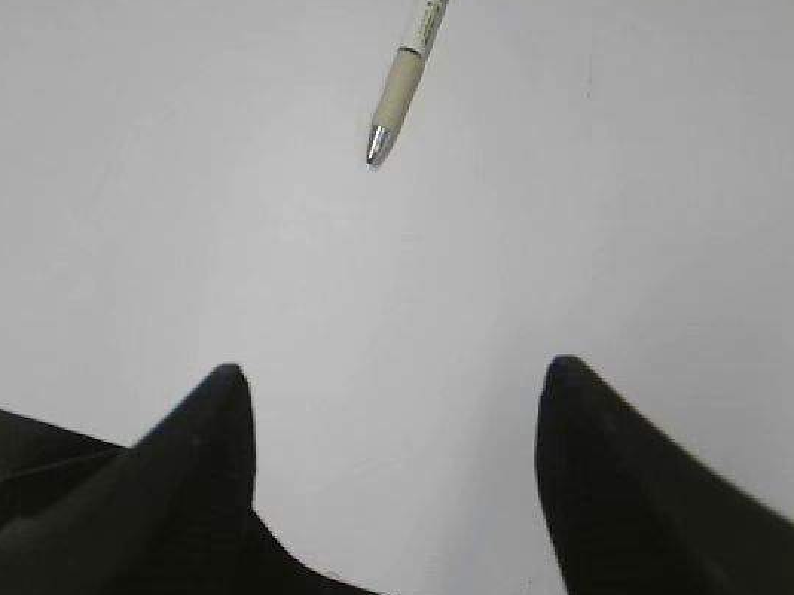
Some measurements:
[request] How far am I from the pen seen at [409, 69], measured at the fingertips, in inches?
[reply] 8.9
